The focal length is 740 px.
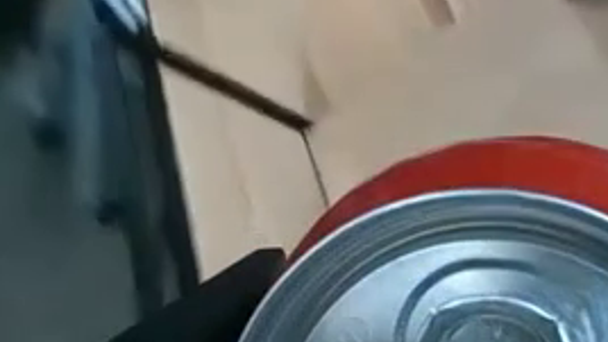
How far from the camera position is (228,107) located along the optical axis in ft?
1.771

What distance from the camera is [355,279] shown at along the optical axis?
0.261ft

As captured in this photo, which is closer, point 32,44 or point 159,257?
point 159,257

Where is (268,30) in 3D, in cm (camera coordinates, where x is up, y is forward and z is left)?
(10.0, 53.8, 2.3)

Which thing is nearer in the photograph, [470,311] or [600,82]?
[470,311]

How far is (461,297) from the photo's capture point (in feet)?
0.247

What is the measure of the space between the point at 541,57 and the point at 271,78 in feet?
0.741

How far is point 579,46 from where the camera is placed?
1.080 feet

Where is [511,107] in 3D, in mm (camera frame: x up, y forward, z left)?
(31, 343, -100)

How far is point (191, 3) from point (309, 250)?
0.547m

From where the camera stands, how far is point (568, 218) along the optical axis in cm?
7.2

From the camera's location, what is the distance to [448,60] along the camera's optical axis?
37.6 cm

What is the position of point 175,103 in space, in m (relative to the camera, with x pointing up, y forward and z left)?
(0.051, 0.577, 0.092)

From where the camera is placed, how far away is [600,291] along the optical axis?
0.233 ft

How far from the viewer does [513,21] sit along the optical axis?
0.357m

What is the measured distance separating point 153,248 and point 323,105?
167 millimetres

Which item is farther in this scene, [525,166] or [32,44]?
[32,44]

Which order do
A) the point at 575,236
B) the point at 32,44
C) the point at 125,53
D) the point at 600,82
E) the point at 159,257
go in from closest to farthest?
1. the point at 575,236
2. the point at 600,82
3. the point at 159,257
4. the point at 125,53
5. the point at 32,44

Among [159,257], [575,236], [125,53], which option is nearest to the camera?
[575,236]

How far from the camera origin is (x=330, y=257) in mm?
81

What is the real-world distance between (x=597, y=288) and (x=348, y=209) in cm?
2.8

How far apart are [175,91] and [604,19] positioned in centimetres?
34.7
